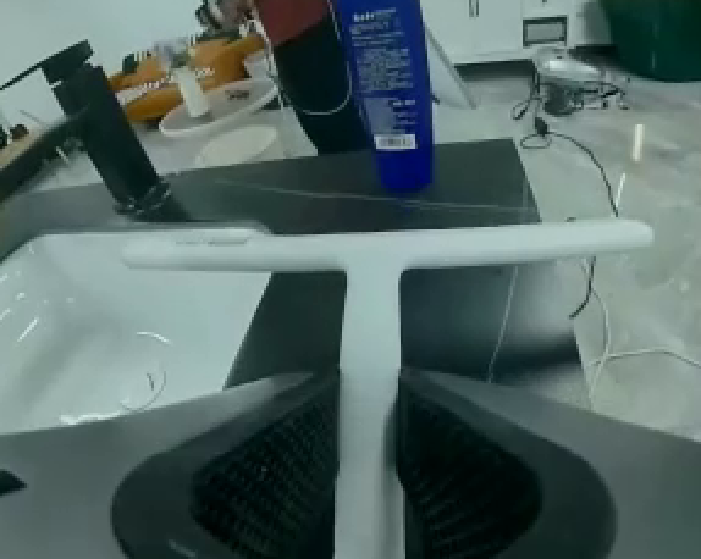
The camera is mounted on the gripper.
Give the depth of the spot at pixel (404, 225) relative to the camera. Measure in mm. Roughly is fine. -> 275
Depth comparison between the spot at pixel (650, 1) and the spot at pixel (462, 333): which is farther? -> spot at pixel (650, 1)
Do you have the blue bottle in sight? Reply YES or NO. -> YES
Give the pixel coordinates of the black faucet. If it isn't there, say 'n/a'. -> (103, 128)
